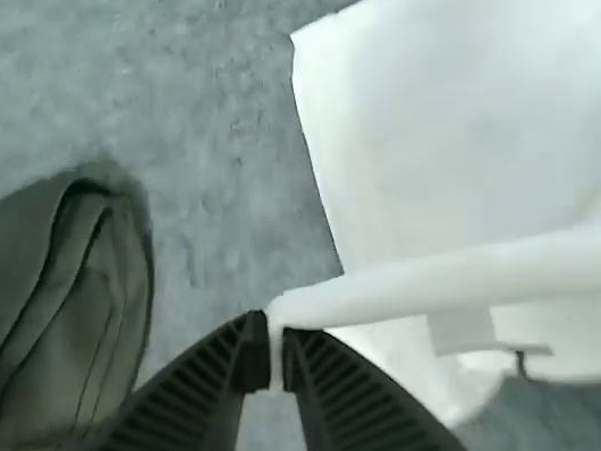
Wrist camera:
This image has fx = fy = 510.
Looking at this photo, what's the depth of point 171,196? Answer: Approx. 22.6 cm
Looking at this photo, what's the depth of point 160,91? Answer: Approx. 22.8 cm
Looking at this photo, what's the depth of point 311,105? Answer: Approx. 21.5 cm
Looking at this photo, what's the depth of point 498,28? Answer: Approx. 20.1 cm
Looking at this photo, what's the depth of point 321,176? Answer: Approx. 21.3 cm
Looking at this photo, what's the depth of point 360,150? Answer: Approx. 21.0 cm
